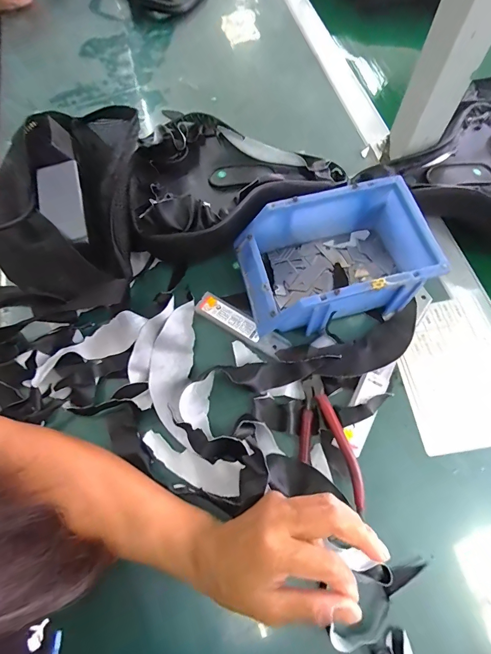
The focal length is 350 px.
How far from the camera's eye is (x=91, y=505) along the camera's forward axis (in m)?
0.272

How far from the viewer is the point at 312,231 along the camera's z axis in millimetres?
400

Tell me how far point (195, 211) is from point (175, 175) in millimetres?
90

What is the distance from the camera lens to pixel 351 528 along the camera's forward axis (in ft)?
0.777

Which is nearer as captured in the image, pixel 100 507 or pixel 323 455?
pixel 100 507

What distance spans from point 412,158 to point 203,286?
279 mm

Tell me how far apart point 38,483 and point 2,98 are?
70.6 cm

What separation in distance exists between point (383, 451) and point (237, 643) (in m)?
0.210

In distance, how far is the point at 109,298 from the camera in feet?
1.167

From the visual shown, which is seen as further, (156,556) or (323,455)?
(323,455)

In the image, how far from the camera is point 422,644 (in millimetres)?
289

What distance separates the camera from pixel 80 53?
68.1 cm

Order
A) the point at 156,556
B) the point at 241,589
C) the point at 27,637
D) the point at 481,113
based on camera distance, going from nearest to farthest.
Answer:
1. the point at 27,637
2. the point at 241,589
3. the point at 156,556
4. the point at 481,113

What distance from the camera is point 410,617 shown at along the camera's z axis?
0.296 metres

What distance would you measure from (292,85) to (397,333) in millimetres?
427

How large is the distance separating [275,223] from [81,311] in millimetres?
230

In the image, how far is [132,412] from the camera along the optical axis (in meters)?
0.353

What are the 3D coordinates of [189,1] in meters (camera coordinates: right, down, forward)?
(-0.107, -0.616, 0.670)

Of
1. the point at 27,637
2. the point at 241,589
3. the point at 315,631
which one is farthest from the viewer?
the point at 315,631

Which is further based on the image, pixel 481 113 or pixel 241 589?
pixel 481 113

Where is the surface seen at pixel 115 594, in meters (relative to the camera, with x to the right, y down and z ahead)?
(-0.113, 0.233, 0.309)

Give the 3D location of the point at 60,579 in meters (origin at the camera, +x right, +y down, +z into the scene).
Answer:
(-0.110, 0.150, 0.210)

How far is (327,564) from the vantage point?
0.736 ft
